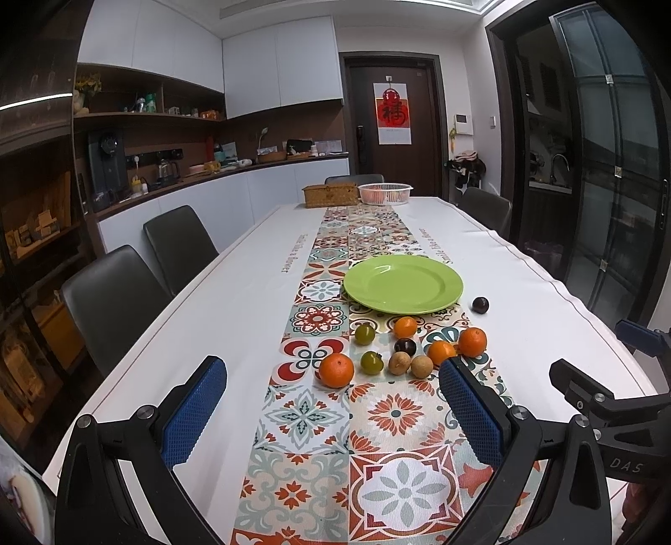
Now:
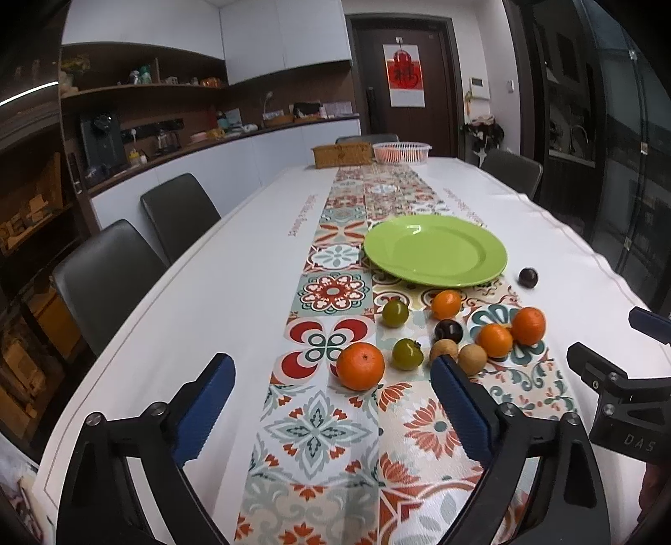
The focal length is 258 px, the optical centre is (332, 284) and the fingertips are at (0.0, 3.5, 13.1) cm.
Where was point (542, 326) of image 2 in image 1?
[483, 342]
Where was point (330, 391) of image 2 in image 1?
[314, 389]
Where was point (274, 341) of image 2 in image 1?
[272, 354]
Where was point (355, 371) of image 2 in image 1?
[332, 372]
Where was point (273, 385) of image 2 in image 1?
[271, 385]
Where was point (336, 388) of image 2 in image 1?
[319, 387]
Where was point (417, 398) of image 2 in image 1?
[378, 394]
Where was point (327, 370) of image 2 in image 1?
[312, 375]
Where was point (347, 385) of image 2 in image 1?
[326, 383]
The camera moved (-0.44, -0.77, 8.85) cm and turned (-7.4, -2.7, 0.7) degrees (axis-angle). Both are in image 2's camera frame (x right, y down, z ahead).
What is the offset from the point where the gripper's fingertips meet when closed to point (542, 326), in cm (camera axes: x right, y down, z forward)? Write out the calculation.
In image 1: (483, 342)
Lens distortion: too large to triangulate
Depth ≈ 19.3 cm
Right of the camera ≈ 21.2 cm
Down from the camera ≈ 4.2 cm
Offset = (right, down, depth) - fingertips = (21.2, 4.2, 19.3) - (0.0, 3.5, 13.1) = (21.2, 0.7, 6.2) cm
Between the fingers? no
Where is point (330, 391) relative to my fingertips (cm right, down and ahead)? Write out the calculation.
In image 1: (314, 389)
Lens distortion: small
Without the rotation = (314, 389) rotated by (7.4, 2.7, -0.7) degrees = (328, 352)
Parallax in y = 352 - 391 = -39 px
Pixels from centre = 352 - 284 = 68 px
Depth = (focal length * move down - pixels from centre * move ahead) / parallax = (258 * (-0.77) - 68 * 8.85) / (-39) = (-198.66 - 601.8) / (-39) = -800.46 / (-39) = 20.5 cm
Right of the camera ≈ -0.2 cm
Down from the camera ≈ 9.0 cm
Offset = (right, down, depth) - fingertips = (-0.2, 9.0, 20.5) - (0.0, 3.5, 13.1) = (-0.2, 5.5, 7.4) cm
Between the fingers? no
